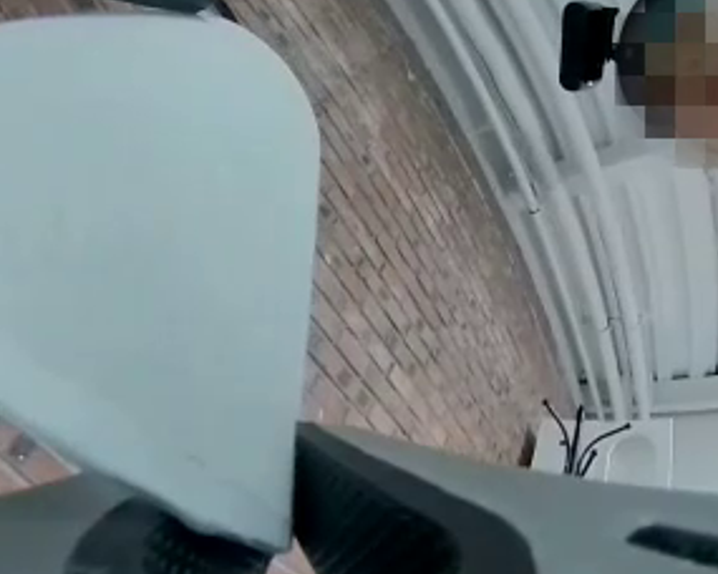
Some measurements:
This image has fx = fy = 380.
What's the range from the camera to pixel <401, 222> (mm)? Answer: 1086 mm
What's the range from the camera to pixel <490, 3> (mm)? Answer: 1421 mm
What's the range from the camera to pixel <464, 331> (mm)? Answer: 1306 mm
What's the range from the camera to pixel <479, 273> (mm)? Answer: 1453 mm
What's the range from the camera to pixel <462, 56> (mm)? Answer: 1293 mm
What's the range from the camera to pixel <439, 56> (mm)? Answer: 1464 mm
